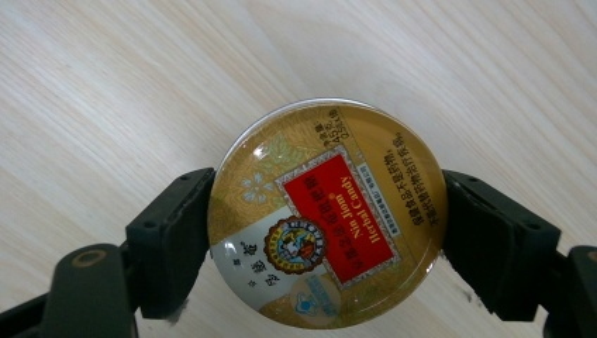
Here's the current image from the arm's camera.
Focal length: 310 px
Q1. whats closer to the camera the candy tin @ 327,214 or the point at 268,99
A1. The candy tin @ 327,214, by the look of it.

Q2. 6 centimeters: is the point at 271,173 farther than that from the camera?
A2. yes

Q3. Distance of the point at 376,295 from the lens?
A3. It's 8.2 centimeters away.

Q4. Depth estimate for the point at 376,296, please.
A4. The depth is 8.2 centimeters.

